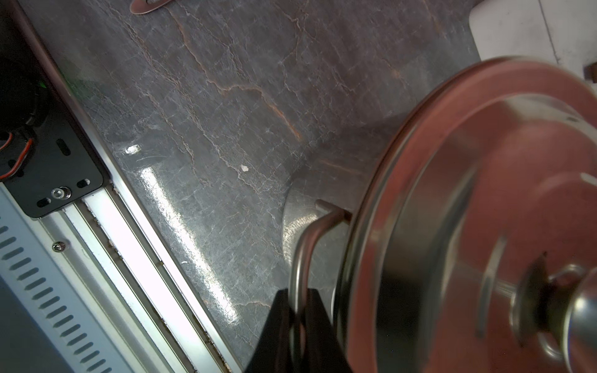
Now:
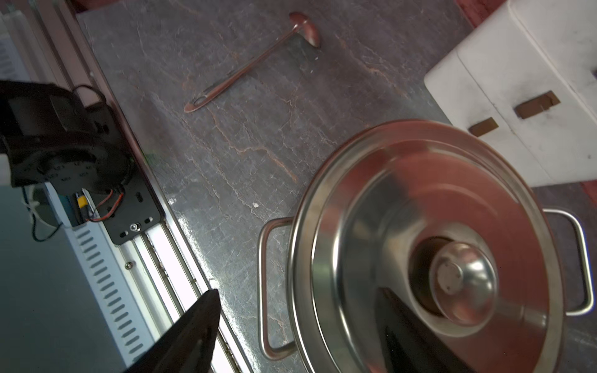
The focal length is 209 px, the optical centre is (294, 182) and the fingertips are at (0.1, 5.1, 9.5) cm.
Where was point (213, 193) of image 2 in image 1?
[183, 148]
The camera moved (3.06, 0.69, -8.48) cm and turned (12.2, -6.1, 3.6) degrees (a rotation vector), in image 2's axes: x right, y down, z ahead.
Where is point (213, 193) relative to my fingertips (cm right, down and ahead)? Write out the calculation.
In image 1: (183, 148)
Lens distortion: small
Without the rotation = (183, 148) rotated by (-12.2, 6.1, -3.6) degrees = (210, 199)
Shift in y = 199 - 193 = 6 px, too small to triangulate
Depth by eye ≈ 33.0 cm
Right of the camera ≈ -12.9 cm
Down from the camera ≈ 1.6 cm
Offset = (right, down, depth) - fingertips = (-12.9, 1.6, 33.0) - (0.1, 5.1, 9.5) = (-13.0, -3.5, 23.5) cm
Would closing now pinch that exact spot? no
